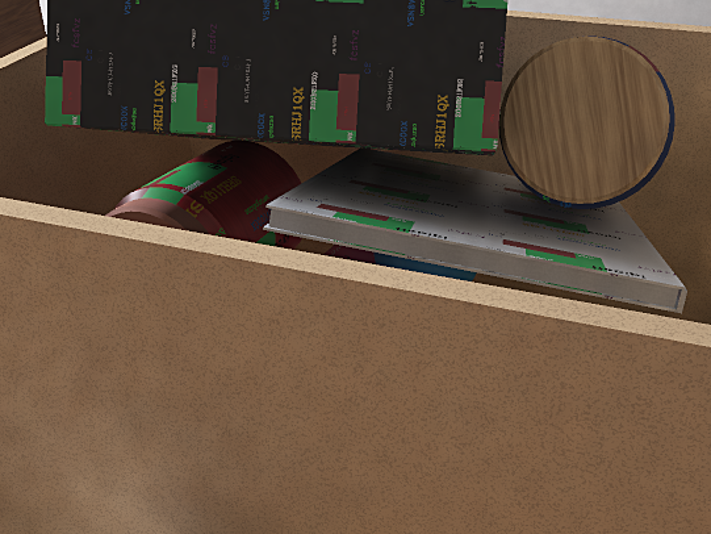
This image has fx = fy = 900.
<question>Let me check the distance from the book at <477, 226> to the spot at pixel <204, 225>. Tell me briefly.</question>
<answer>About 5.3in.</answer>
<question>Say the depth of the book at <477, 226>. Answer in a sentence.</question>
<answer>I'd estimate 13.9in.</answer>
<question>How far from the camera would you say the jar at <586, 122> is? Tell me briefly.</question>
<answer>Roughly 13.4in.</answer>
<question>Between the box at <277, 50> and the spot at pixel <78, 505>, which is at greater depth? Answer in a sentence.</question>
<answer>The spot at pixel <78, 505> is further.</answer>
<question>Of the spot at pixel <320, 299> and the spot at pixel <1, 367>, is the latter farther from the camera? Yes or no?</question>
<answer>yes</answer>
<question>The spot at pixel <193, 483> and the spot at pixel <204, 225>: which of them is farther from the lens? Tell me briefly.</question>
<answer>Probably the spot at pixel <204, 225>.</answer>
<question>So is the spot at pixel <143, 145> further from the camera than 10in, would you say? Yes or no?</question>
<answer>yes</answer>
